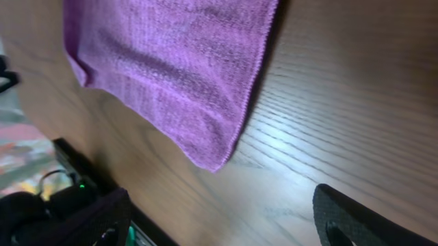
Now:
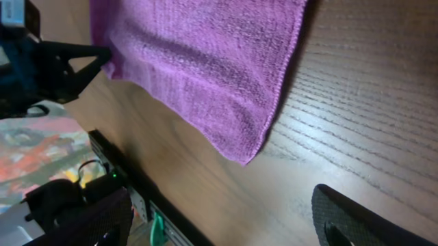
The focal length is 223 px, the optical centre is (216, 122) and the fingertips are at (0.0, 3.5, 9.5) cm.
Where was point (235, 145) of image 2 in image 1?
[206, 154]
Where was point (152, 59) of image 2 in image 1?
[126, 71]
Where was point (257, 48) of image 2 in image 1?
[226, 68]
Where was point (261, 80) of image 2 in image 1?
[230, 95]
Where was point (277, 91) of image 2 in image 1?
[244, 106]
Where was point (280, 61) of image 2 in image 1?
[246, 80]
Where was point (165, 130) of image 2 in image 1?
[137, 139]
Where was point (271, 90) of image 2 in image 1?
[238, 105]
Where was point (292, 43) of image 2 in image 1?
[257, 66]
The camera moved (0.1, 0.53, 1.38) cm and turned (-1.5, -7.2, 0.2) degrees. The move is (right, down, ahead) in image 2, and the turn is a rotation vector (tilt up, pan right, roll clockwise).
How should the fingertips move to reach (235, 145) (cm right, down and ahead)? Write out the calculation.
In image 1: (206, 154)
Lens distortion: small
Without the rotation = (206, 154) rotated by (1.5, 7.2, -0.2) degrees = (234, 148)
Parallax in y = 148 - 145 = 3 px, too small to triangulate
Depth by eye ≈ 21.7 cm
Right of the camera = (x - centre x) · depth / focal length = (235 - 216) · 21.7 / 223 = 1.8 cm
Down from the camera = (y - centre y) · depth / focal length = (145 - 122) · 21.7 / 223 = 2.2 cm
Offset = (right, down, depth) - fingertips = (1.8, 2.2, 21.7) - (0.0, 3.5, 9.5) = (1.8, -1.3, 12.2) cm
Between the fingers? no
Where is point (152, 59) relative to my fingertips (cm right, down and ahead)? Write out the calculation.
In image 1: (126, 71)
Lens distortion: small
Without the rotation = (126, 71) rotated by (1.5, 7.2, -0.2) degrees = (157, 67)
Parallax in y = 67 - 59 = 8 px, too small to triangulate
Depth by eye ≈ 26.3 cm
Right of the camera ≈ -7.7 cm
Down from the camera ≈ -7.4 cm
Offset = (right, down, depth) - fingertips = (-7.7, -7.4, 26.3) - (0.0, 3.5, 9.5) = (-7.7, -10.9, 16.8) cm
Between the fingers? no
